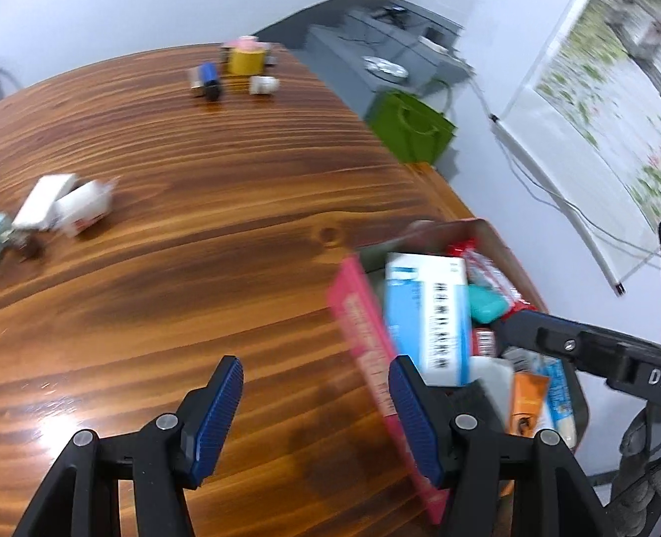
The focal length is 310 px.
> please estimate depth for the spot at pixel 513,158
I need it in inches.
38.5 in.
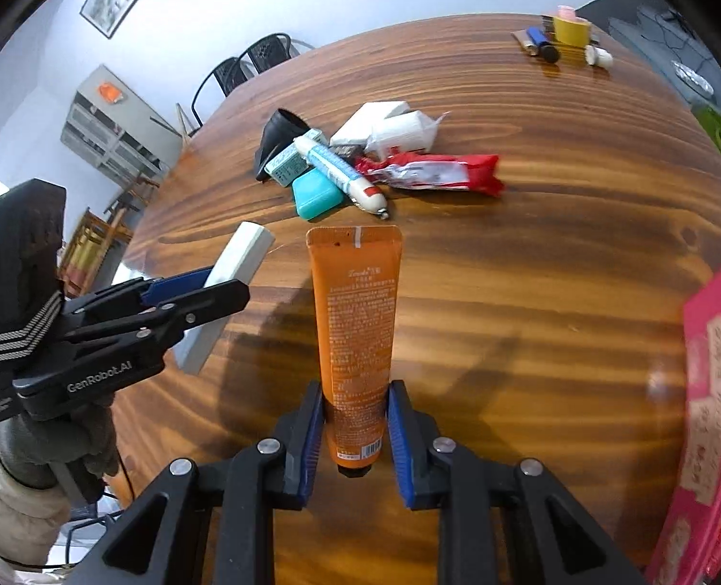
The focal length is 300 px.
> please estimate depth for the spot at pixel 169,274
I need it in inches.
12.8 in.
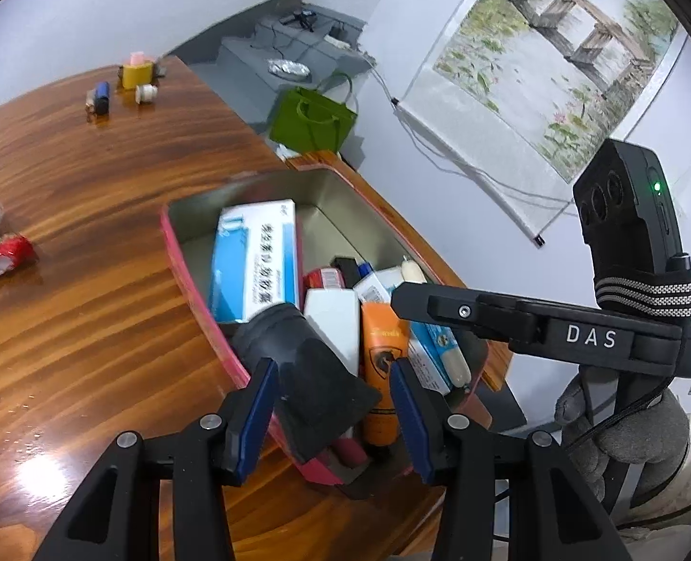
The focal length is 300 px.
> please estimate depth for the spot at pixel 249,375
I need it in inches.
5.5 in.
